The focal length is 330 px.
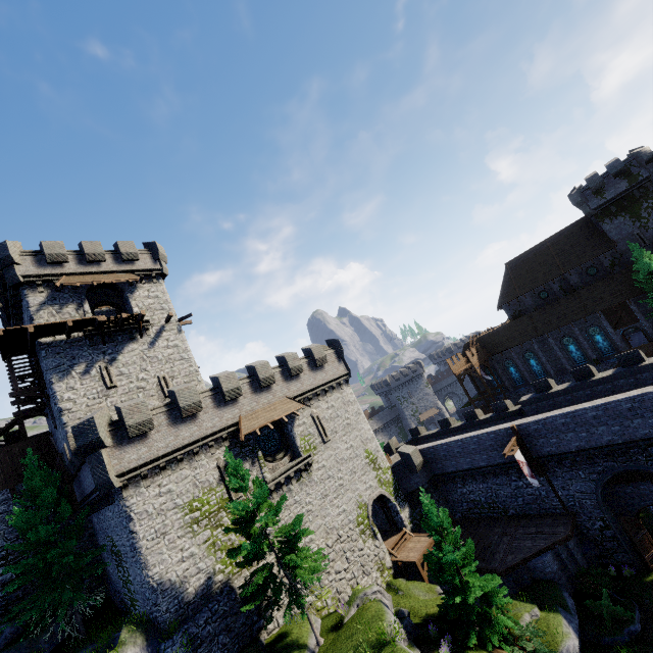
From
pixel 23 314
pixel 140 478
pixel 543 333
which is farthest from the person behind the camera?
pixel 543 333

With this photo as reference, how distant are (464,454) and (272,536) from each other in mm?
17558

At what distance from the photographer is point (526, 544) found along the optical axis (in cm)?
2283

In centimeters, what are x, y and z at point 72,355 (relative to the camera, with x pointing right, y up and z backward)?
(-1825, -209, -2350)

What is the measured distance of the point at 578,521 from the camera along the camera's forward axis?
23.6m

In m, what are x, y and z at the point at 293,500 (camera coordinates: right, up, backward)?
(-2.32, -12.16, -22.83)

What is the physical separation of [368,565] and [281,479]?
914cm

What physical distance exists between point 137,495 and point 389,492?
770 inches

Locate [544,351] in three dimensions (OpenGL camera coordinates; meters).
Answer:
(29.77, -3.42, -44.62)

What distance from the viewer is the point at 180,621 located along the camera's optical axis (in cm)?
1650

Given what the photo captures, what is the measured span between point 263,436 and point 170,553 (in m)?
8.84

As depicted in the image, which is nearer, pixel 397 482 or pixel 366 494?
pixel 366 494

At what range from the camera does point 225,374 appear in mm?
23031

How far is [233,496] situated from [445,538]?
1297 centimetres

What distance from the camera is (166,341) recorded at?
28.0 meters

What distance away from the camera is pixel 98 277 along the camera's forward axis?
26.5 m

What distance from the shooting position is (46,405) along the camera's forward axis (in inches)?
955

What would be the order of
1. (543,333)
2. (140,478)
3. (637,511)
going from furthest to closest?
(543,333) > (637,511) > (140,478)

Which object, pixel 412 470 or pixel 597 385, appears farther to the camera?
pixel 412 470

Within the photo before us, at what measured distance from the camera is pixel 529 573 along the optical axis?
2166cm

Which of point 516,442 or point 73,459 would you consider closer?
point 73,459

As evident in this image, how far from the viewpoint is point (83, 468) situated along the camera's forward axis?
19875 mm

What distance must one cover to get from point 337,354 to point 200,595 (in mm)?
19770
